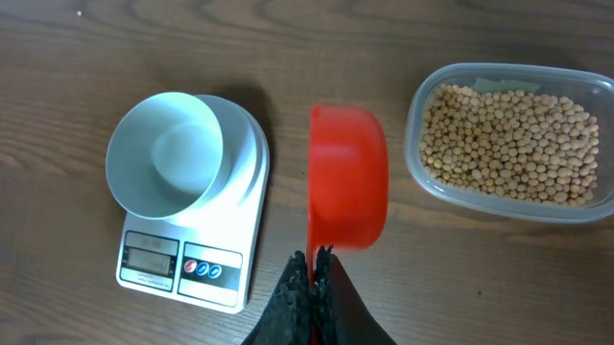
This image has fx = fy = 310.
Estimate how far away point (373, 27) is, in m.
0.360
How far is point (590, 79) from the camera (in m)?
0.237
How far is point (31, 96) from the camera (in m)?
0.440
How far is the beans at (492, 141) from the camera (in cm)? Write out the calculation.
Physical size ≈ 13.6 cm
Endpoints: (422, 132), (596, 155)
Apparent size = √((596 − 422)² + (155 − 132)²) = 176 px
Depth = focal length × physical size / apparent size = 310 × 13.6 / 176 = 24.0 cm
